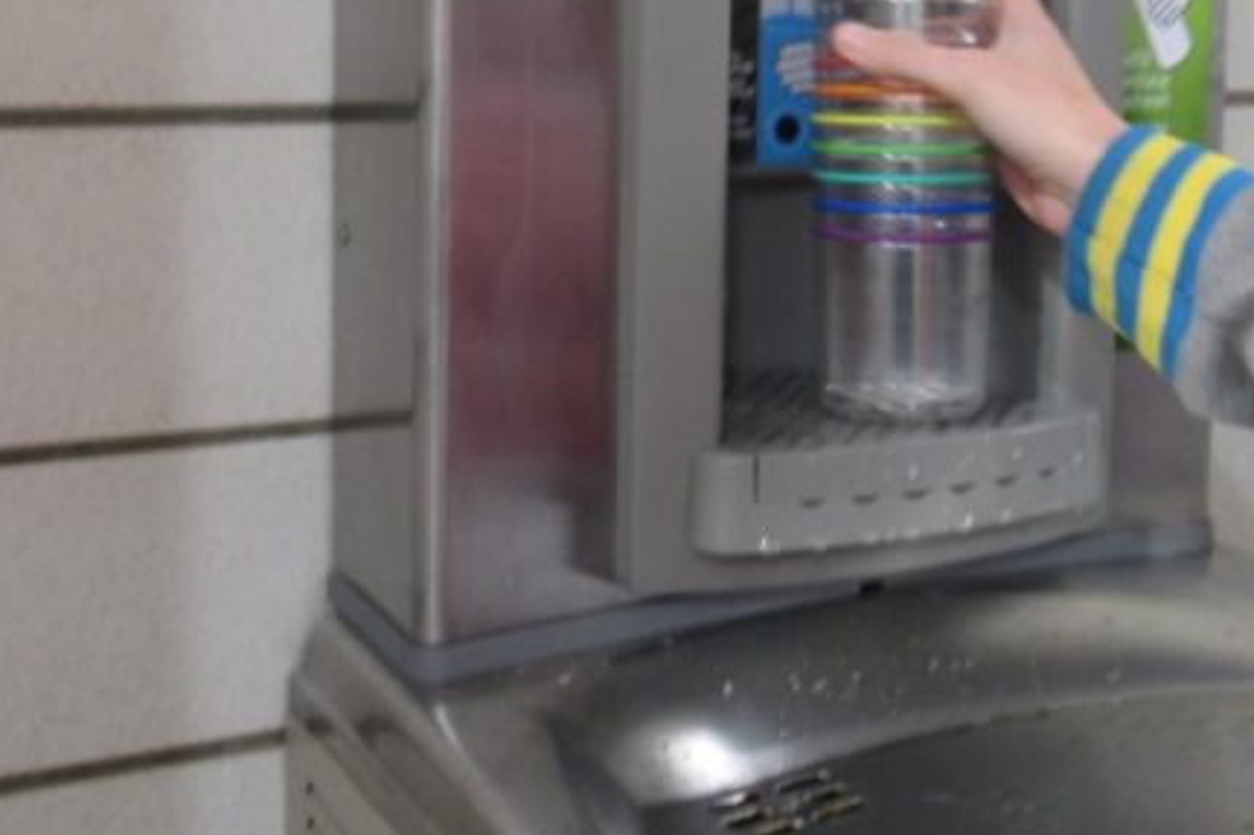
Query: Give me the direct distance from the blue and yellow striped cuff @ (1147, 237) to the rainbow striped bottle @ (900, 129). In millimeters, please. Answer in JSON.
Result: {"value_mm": 106}
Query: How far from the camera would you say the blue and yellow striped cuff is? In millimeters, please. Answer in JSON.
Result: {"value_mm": 847}
